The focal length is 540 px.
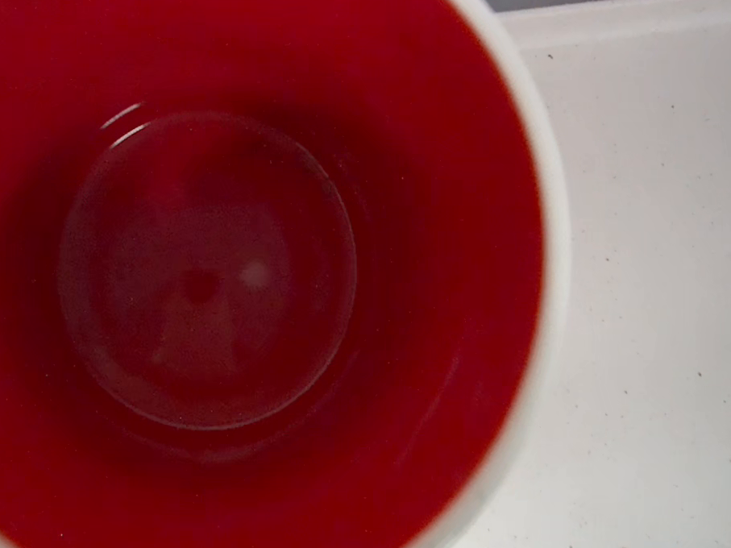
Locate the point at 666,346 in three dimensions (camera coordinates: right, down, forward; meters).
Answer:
(0.105, 0.024, 0.228)

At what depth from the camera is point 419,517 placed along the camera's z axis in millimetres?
70

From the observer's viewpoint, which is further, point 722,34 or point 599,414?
point 722,34

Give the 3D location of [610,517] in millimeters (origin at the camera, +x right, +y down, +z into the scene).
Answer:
(82, 80, 219)

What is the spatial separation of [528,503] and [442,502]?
0.15 meters

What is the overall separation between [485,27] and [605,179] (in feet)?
0.55

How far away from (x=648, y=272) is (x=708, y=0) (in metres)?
0.10

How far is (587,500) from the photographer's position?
8.51 inches

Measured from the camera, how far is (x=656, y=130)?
0.23m

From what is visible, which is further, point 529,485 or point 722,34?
point 722,34

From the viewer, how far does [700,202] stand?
235 millimetres

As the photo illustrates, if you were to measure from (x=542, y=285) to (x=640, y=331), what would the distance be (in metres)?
0.17

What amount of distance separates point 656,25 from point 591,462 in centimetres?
15.3

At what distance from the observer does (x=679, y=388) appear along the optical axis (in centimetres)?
22.9

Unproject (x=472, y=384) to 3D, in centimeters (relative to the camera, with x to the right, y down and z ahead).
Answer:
(1.4, 1.4, 8.0)

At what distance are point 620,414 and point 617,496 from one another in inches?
1.04

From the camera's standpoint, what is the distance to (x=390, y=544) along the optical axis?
69 millimetres

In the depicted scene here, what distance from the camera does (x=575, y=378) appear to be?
21.6 cm

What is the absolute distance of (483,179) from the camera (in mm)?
82

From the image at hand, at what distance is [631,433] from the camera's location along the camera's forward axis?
0.730ft
